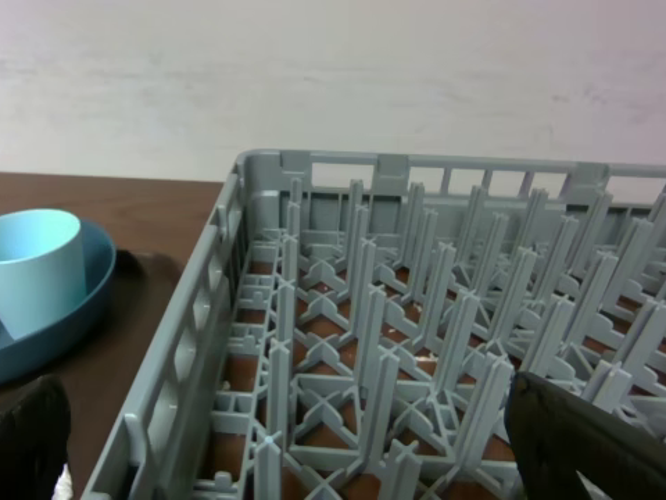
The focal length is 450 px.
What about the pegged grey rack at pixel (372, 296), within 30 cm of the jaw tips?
Yes
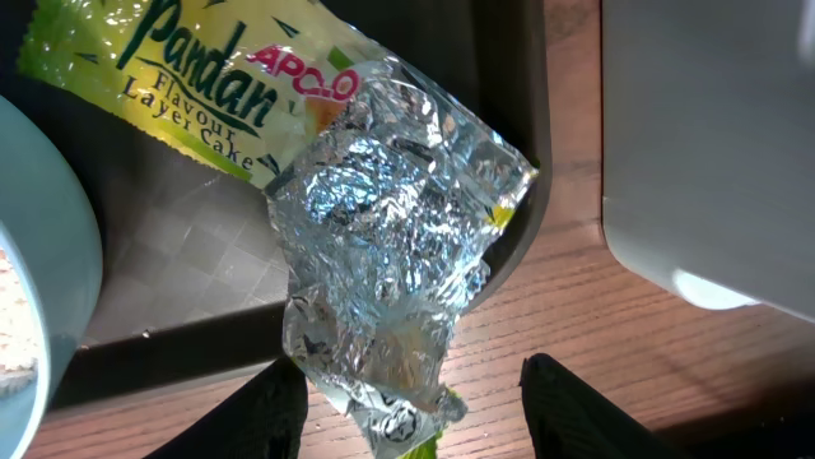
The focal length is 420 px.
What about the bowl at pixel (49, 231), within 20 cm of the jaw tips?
Yes
